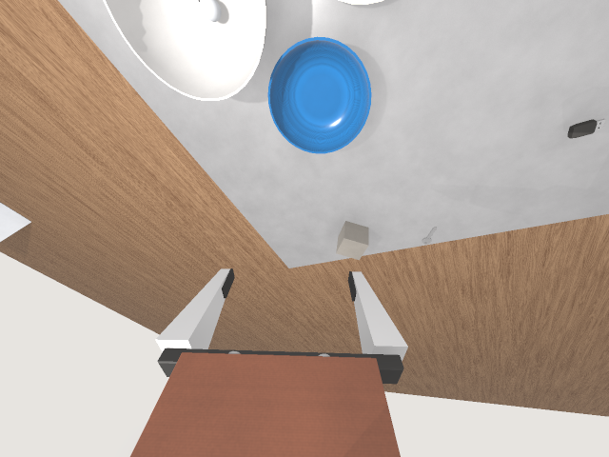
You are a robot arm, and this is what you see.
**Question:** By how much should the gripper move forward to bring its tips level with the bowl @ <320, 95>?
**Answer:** 11.5 inches

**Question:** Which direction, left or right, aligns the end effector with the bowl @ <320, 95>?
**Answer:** Right

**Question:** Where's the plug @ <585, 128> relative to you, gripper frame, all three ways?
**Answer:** 14.9 inches right, then 2.2 inches up, then 9.1 inches forward

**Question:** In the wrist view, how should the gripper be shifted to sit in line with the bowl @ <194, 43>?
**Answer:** 6.2 inches left, then 6.2 inches up

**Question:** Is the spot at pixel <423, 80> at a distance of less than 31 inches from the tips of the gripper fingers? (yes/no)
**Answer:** Yes

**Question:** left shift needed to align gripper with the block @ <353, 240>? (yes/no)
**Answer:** No

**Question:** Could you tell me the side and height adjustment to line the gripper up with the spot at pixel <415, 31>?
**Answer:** 5.5 inches right, then 6.3 inches up

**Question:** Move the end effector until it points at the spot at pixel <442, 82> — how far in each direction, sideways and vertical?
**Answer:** 7.4 inches right, then 4.3 inches up

